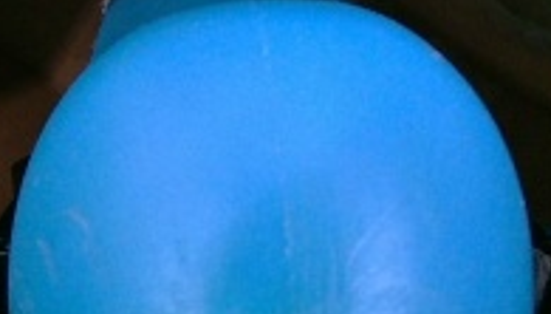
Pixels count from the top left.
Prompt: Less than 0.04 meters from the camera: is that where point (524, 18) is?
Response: no

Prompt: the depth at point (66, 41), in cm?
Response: 20.8

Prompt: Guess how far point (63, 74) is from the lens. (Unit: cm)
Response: 21.1

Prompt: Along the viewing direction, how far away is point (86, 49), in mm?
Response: 209

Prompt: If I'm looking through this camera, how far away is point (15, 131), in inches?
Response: 6.6

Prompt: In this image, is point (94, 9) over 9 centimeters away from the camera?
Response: yes

